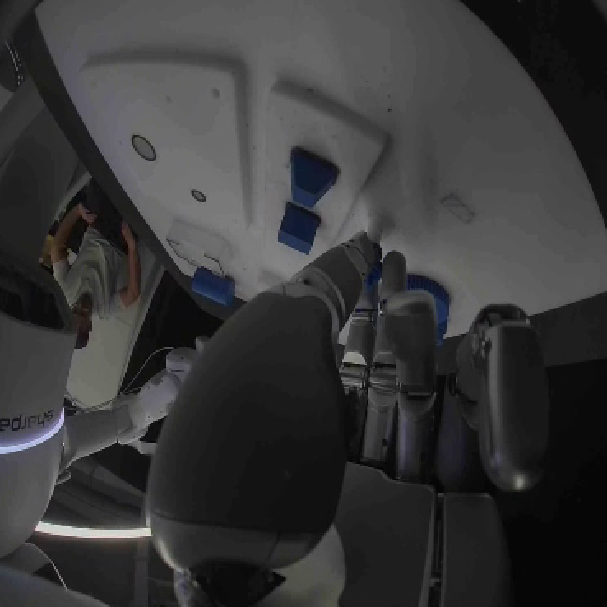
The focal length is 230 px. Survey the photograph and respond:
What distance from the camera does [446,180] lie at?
8.7cm

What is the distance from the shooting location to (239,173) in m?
0.12

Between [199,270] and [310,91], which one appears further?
[199,270]

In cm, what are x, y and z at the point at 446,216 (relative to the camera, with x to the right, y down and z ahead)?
(7.6, -4.0, 10.2)

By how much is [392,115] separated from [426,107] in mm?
14

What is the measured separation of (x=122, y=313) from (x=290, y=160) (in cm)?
196.1

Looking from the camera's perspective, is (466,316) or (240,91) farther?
(466,316)

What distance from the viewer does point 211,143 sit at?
0.11m

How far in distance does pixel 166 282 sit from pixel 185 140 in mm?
1795

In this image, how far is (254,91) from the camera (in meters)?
0.09

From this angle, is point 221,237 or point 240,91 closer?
point 240,91

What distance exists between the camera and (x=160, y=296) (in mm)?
1546

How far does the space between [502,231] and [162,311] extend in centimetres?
186.8

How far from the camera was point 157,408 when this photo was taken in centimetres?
48.0

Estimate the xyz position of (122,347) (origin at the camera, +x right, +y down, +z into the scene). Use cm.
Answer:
(-143.7, 24.2, 142.4)

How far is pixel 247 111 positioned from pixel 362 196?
7.1 centimetres

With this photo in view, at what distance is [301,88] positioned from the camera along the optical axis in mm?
80

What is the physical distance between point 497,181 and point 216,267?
242mm

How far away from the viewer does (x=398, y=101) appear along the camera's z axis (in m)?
0.07

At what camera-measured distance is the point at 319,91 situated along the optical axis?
7.9 centimetres

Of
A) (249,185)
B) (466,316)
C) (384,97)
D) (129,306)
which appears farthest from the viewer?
(129,306)

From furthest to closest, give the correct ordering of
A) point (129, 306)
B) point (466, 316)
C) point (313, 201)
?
1. point (129, 306)
2. point (466, 316)
3. point (313, 201)

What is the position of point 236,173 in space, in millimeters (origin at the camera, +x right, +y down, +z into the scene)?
(-41, -63, 124)
